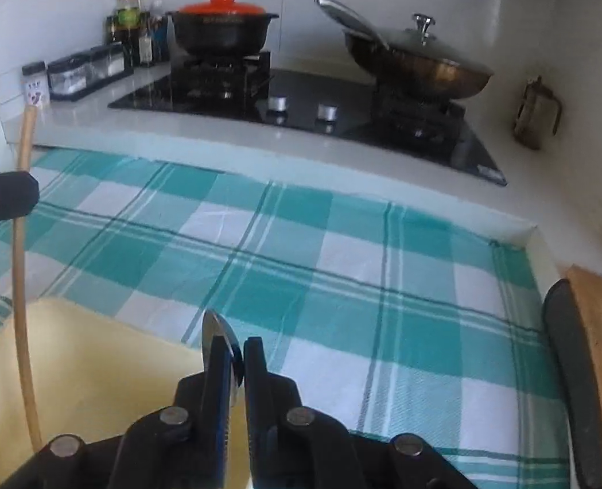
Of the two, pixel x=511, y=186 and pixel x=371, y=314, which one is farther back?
Pixel x=511, y=186.
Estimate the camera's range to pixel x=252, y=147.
19.4 inches.
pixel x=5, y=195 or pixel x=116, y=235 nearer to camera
Pixel x=5, y=195.
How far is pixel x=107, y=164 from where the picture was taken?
20.1 inches.
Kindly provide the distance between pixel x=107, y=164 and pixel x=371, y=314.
18.4 inches.
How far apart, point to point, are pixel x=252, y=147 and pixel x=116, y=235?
8.9 inches.
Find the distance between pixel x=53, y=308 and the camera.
6.5 inches.
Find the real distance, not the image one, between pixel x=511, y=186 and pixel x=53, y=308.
25.7 inches.
